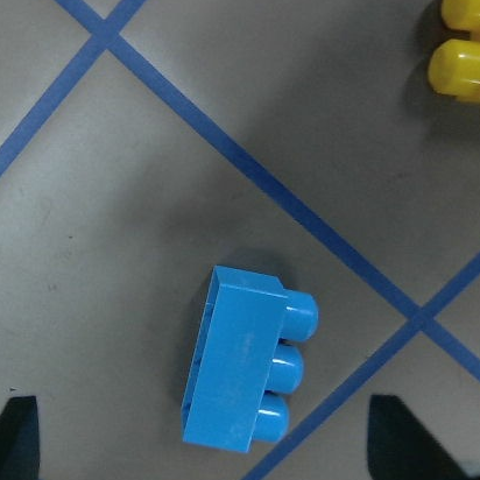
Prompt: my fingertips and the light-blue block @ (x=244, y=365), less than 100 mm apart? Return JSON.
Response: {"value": false}

